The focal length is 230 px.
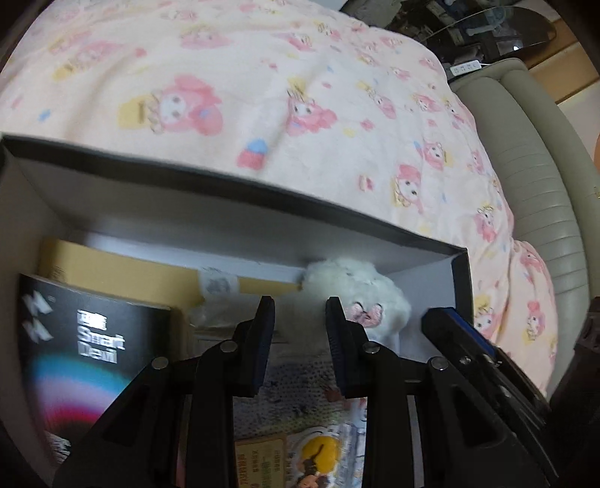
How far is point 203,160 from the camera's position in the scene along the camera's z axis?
0.173 metres

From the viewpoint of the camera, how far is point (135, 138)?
5.80 inches

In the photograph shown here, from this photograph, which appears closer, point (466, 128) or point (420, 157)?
point (420, 157)

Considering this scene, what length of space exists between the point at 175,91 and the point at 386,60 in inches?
25.39

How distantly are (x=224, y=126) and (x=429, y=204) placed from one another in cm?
30.2

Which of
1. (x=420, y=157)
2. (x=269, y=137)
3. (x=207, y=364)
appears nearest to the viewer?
(x=207, y=364)

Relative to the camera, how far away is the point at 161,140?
15.8cm

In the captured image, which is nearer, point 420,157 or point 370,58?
point 420,157

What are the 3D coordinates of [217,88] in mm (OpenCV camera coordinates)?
(-87, -171, 197)

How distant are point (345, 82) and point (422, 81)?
40.4 centimetres

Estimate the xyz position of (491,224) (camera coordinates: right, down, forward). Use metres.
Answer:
(0.395, -0.044, 0.346)

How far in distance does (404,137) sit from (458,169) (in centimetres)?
16.0

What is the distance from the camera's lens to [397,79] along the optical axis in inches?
17.93

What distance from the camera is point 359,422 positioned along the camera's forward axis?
0.140 metres

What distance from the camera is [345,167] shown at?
0.817 feet

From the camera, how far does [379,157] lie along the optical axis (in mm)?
288

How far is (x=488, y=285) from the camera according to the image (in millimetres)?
291
